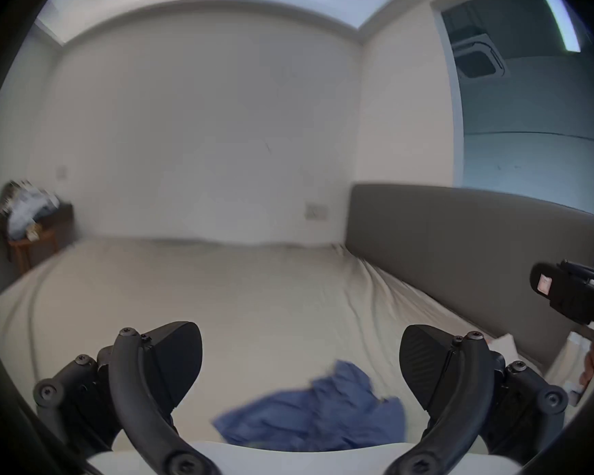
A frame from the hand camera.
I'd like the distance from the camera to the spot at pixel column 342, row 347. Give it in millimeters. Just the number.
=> 483
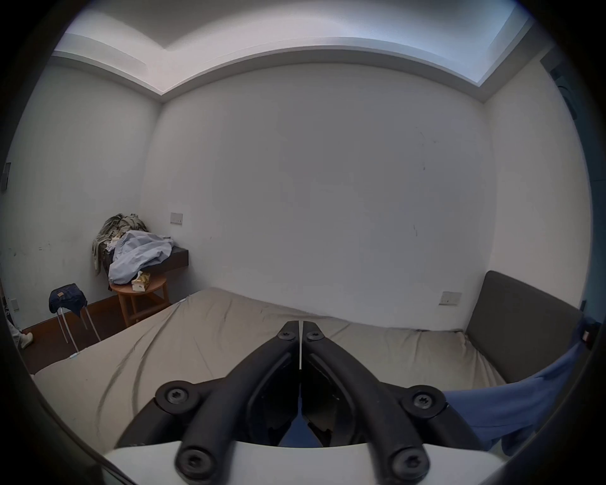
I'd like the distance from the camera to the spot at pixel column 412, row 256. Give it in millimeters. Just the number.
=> 955
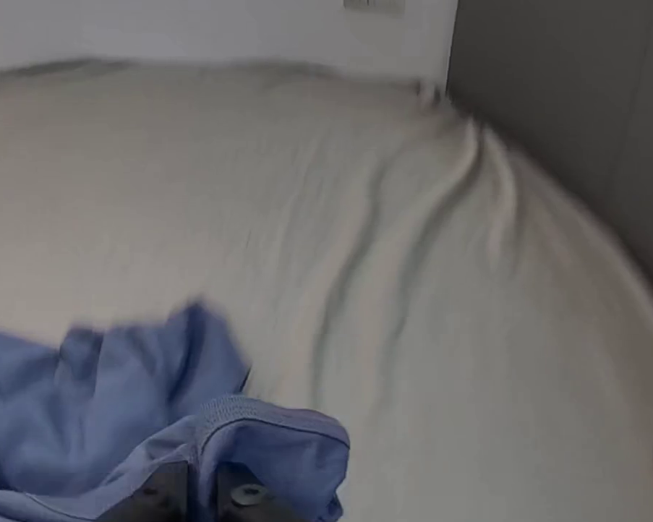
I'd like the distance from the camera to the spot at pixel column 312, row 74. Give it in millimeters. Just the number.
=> 1106
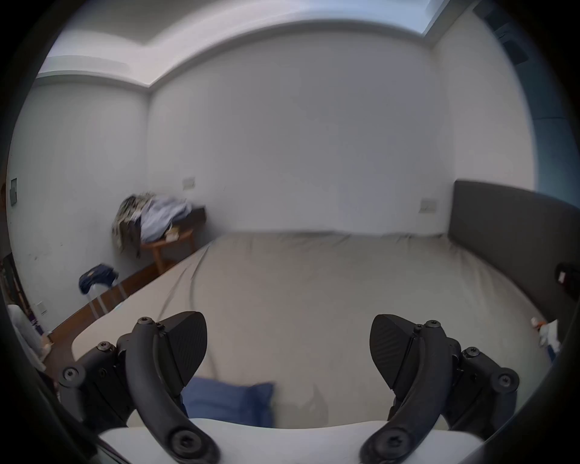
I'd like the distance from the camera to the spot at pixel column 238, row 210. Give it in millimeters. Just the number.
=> 1468
